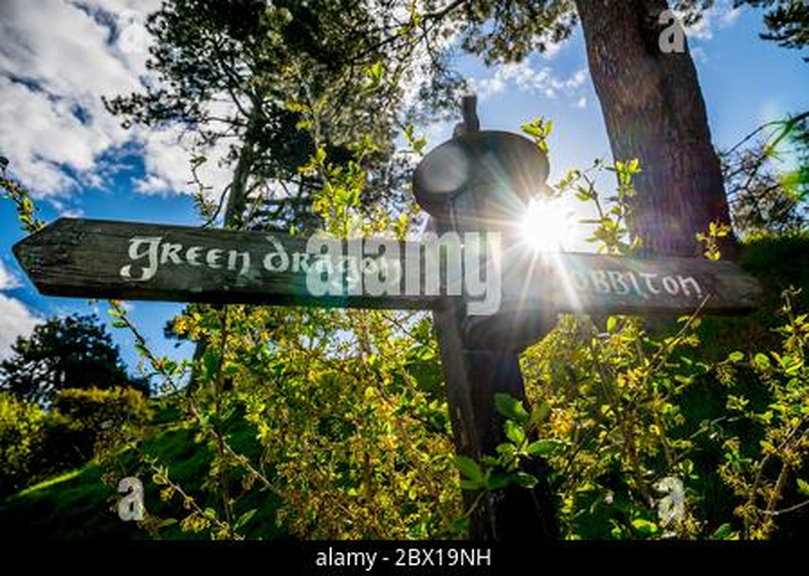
How far away from the viewer does the wooden signpost at (409, 283) sit? Give it in inches.
43.8
what is distance between the surface at (316, 485) and the wooden signpost at (409, 283)
Give it in inches.
21.4
Looking at this photo, is the surface at (435, 276) or the surface at (316, 485) farther from where the picture was taken?
surface at (316, 485)
